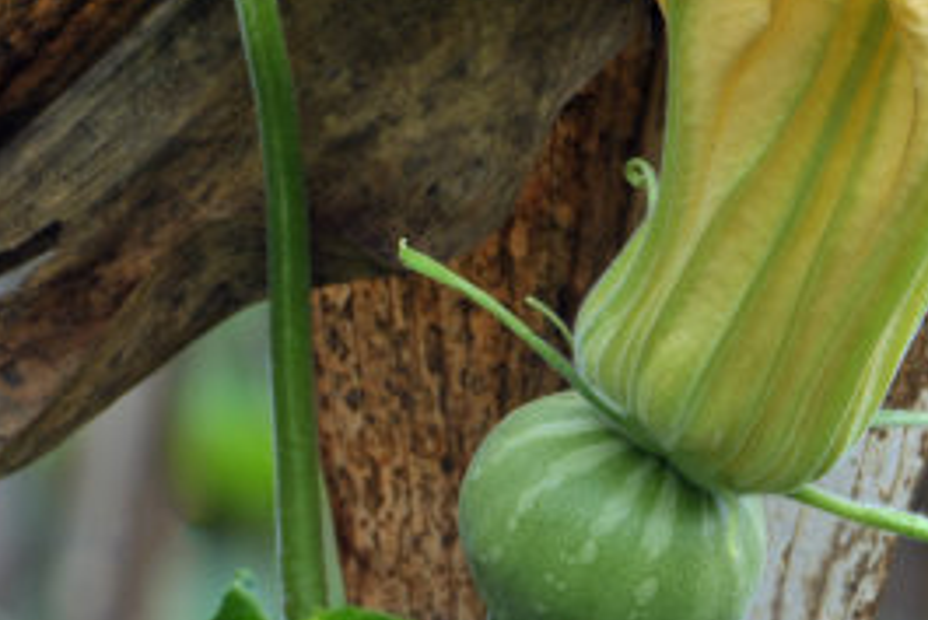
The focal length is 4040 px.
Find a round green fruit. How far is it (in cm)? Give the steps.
Pixel: (600, 541)
Edges: (467, 474), (744, 611)
Size in the image = √((744 − 467)² + (611 − 474)²) = 309 px
Physical size ≈ 3.6 cm
Distance = focal length × physical size / size in the image = 4040 × 3.6 / 309 = 47.1 cm
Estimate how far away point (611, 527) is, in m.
0.464
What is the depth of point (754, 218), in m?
0.463
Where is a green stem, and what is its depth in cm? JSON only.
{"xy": [281, 267], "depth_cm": 48.2}
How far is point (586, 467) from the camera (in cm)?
46.8
